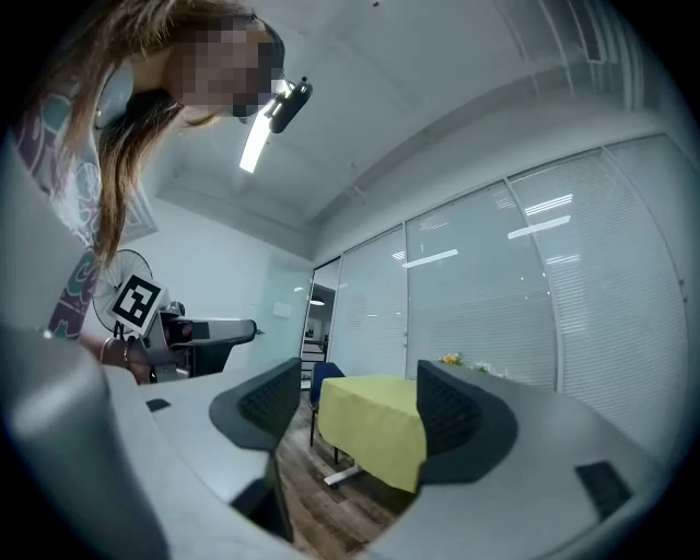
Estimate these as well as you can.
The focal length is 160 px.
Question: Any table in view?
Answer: Yes

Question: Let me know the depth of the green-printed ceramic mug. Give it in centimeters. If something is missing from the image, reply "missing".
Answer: missing

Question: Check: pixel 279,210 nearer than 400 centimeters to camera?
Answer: Yes

